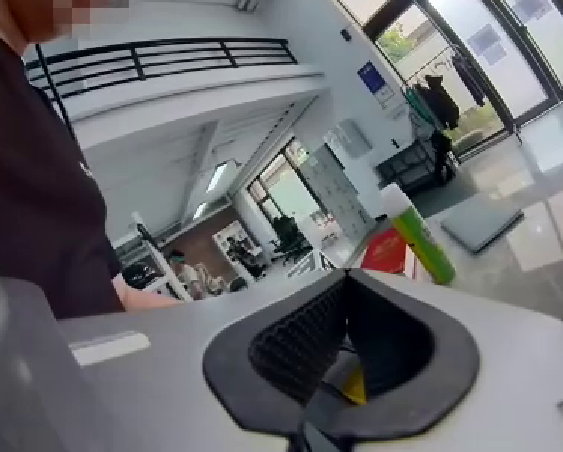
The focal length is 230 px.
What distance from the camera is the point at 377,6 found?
212.3 centimetres

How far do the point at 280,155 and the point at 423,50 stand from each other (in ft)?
12.761

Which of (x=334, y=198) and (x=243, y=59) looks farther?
(x=334, y=198)

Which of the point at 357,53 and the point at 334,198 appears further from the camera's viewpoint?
the point at 334,198

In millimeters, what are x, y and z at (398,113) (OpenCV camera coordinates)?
(1650, -1584, 2697)

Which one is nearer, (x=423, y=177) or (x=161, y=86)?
(x=161, y=86)

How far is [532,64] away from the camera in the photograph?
3.914ft

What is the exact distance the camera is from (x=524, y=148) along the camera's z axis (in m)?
1.453

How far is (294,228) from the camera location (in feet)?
18.118

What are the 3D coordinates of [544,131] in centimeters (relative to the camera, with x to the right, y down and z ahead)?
(282.3, -82.8, 126.8)

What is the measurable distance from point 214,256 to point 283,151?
3.178 metres

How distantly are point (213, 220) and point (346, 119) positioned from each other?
4.320 m

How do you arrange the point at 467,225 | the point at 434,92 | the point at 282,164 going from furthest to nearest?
1. the point at 282,164
2. the point at 434,92
3. the point at 467,225

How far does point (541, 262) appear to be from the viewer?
23.5cm

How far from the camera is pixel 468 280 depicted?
0.361m

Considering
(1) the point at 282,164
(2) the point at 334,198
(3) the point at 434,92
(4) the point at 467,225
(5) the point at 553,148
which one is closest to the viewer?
(4) the point at 467,225

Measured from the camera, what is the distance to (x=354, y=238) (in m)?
4.064

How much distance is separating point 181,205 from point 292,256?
112.33 inches

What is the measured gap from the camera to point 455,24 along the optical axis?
5.264ft

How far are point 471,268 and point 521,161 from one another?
7.442 ft

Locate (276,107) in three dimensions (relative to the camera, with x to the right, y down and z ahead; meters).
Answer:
(-0.177, -2.044, 3.712)

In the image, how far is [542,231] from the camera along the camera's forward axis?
26.0 centimetres

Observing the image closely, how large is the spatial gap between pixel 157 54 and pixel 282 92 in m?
1.701
